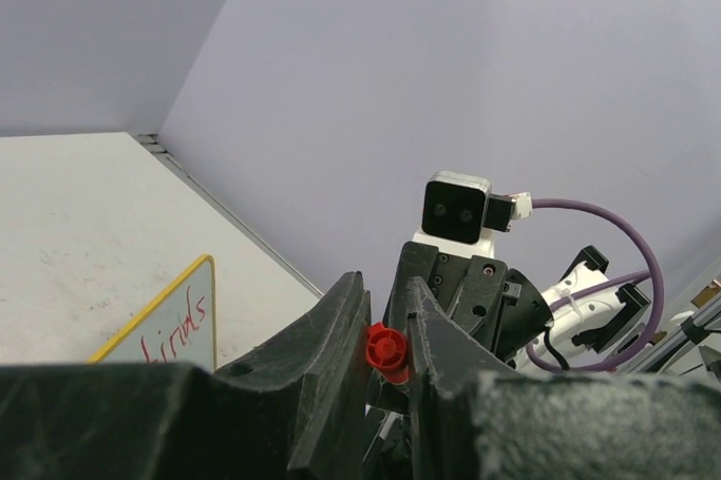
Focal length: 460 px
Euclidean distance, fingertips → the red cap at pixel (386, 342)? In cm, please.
2.5 centimetres
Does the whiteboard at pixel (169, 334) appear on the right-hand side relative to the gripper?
nope
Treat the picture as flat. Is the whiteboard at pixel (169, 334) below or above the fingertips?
below
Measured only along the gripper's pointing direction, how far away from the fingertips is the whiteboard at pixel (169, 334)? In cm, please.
9.8 centimetres
